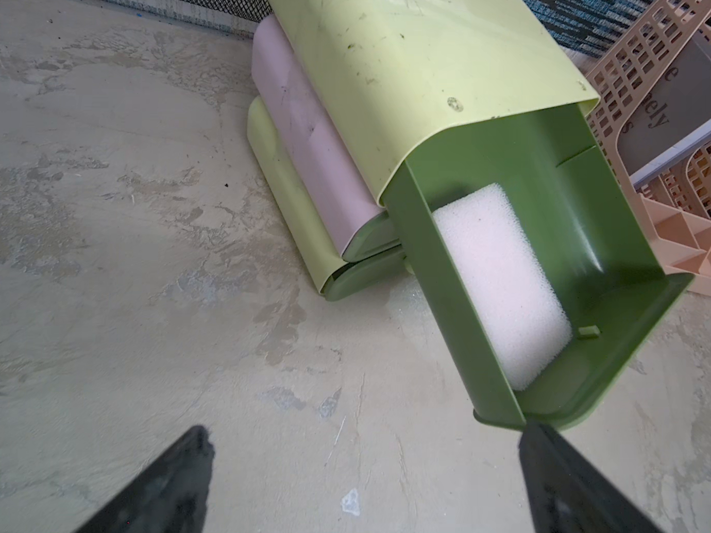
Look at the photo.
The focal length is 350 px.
Input: Looking at this photo, is the point at <71, 286> farther from the camera than the point at <553, 495>?
Output: yep
Input: Which is the more distant of the point at <286, 102> and the point at <332, 33>? Reply in plain English.
Output: The point at <286, 102>, I'd say.
Input: please estimate depth for the point at <299, 132>
Reply in plain English.
Output: 267 mm, roughly.
Input: Which is the closer of the two, the point at <318, 121> or the point at <370, 272>? Reply in plain English.
Output: That's the point at <318, 121>.
Input: Estimate, in the real 3D scene, the distance from the point at <318, 121> to the point at <286, 102>. Reply in plain English.
Output: Somewhere around 43 mm.
Input: Work out how far the point at <71, 286> is from the point at <299, 132>. Reply in plain English.
Output: The distance is about 220 mm.
